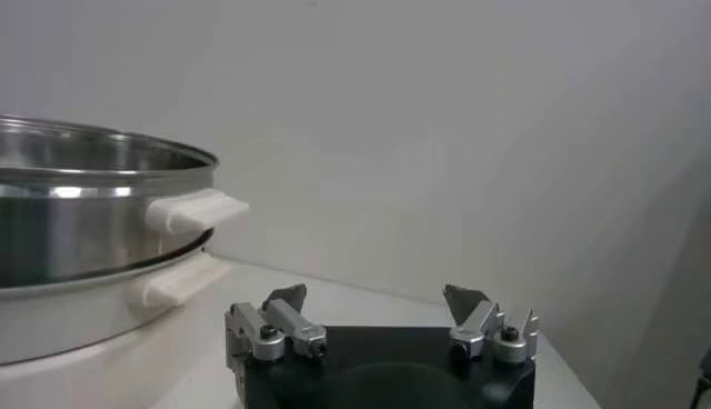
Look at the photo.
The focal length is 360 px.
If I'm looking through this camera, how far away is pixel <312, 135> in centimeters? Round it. Approx. 62 centimeters.
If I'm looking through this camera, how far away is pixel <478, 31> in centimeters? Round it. Approx. 56 centimeters.
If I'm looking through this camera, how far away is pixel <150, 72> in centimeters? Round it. Approx. 63 centimeters.
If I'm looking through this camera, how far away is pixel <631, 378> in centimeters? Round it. Approx. 65 centimeters.
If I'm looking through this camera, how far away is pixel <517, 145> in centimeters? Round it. Approx. 59 centimeters.
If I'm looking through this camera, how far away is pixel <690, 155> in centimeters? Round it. Approx. 57 centimeters.
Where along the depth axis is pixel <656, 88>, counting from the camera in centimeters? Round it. Approx. 55 centimeters.
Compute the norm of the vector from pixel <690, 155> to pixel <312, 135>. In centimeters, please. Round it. Approx. 60 centimeters.
